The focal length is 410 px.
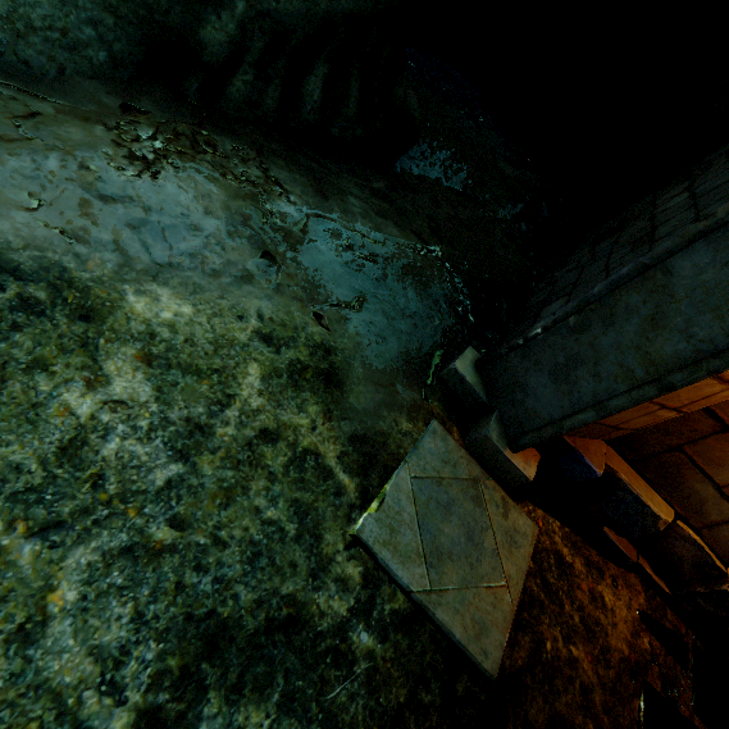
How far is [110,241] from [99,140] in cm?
81

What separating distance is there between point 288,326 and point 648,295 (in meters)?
2.17

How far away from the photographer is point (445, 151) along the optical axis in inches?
230

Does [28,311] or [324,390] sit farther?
[324,390]

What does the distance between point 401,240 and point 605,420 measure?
2.38 meters

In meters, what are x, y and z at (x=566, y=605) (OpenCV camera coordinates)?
(1.39, 1.66, 2.86)

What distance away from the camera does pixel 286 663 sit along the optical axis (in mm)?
1787

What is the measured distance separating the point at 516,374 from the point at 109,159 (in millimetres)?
3062

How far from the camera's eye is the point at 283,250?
119 inches

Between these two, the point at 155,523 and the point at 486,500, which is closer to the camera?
the point at 155,523

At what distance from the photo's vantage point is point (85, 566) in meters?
1.56

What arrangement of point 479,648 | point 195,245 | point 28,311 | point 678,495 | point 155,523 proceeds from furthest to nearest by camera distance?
1. point 678,495
2. point 195,245
3. point 479,648
4. point 28,311
5. point 155,523

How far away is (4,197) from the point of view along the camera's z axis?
6.88ft

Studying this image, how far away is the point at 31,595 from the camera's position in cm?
144

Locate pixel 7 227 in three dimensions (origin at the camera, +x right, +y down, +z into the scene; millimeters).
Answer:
(-1836, -702, 2037)

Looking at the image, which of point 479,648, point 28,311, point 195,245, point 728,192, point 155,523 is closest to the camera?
point 155,523

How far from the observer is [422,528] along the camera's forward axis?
2456 mm

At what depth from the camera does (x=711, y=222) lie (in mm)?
2274

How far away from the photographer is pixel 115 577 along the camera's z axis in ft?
5.25

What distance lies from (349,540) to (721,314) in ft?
7.39

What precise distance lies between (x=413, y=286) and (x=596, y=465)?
6.60 feet

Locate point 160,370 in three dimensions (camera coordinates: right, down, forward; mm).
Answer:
(-1068, 34, 2095)
